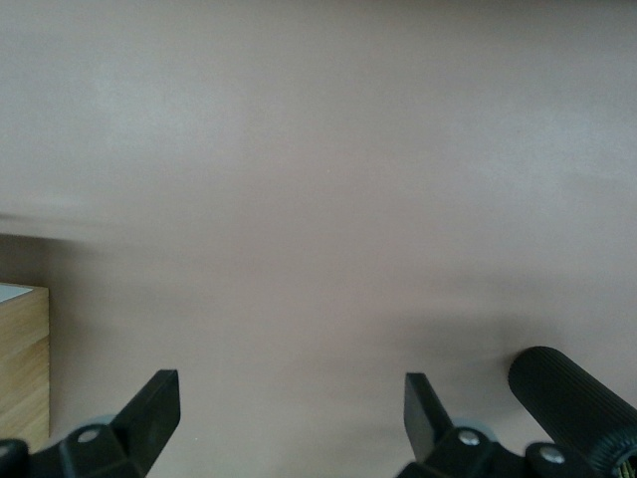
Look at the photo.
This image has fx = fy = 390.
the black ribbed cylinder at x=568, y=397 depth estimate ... 0.457 meters.
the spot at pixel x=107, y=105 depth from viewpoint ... 0.522 meters.
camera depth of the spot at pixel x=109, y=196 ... 0.543 meters.
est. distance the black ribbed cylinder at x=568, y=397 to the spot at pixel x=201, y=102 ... 0.596 meters.
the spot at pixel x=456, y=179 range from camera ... 0.530 meters.
